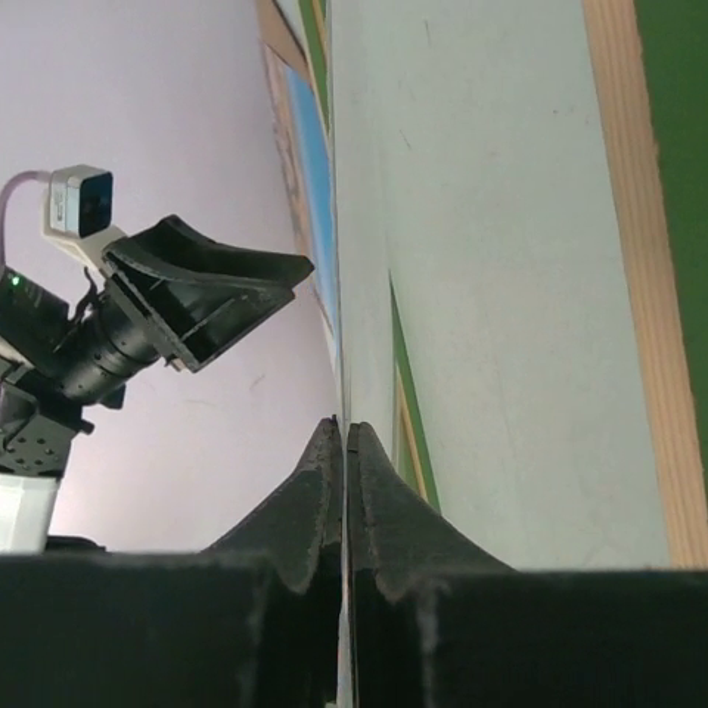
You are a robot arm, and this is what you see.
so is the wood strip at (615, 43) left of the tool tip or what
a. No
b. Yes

a

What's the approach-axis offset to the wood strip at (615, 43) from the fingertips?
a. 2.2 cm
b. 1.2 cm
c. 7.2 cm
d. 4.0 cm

d

